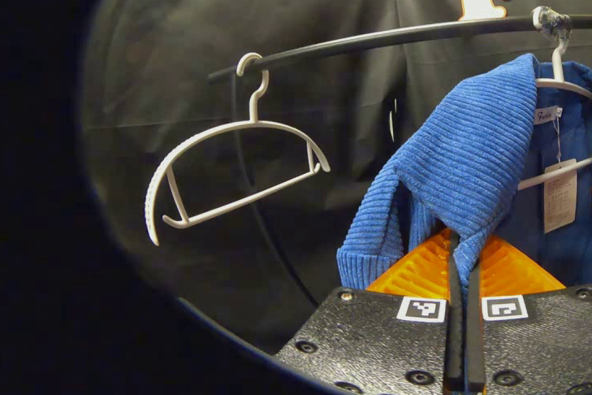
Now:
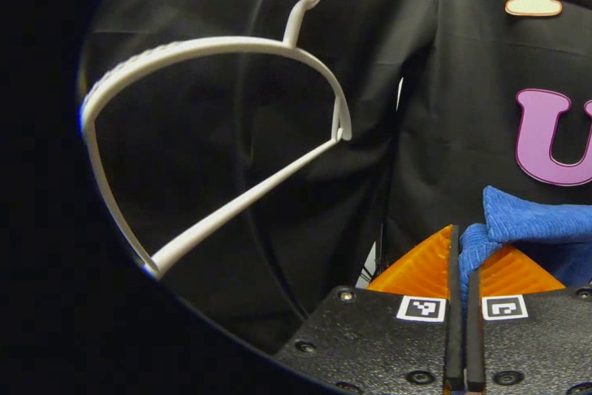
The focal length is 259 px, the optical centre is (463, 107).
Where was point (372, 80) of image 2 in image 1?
[361, 121]
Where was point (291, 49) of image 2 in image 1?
[256, 122]
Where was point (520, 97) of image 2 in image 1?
hidden
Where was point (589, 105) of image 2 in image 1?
hidden
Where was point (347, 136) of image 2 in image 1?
[327, 166]
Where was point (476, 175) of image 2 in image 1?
hidden
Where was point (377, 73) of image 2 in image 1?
[363, 114]
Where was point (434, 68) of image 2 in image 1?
[413, 97]
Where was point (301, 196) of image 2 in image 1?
[324, 223]
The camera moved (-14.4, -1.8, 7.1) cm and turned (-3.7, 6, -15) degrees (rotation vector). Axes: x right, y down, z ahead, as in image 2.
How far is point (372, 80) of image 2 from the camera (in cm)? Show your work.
Match in image 1: (361, 121)
Lens distortion: too large to triangulate
Estimated depth ~ 61.6 cm
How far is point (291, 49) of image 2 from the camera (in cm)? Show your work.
Match in image 1: (256, 122)
Lens distortion: too large to triangulate
Estimated depth ~ 12.8 cm
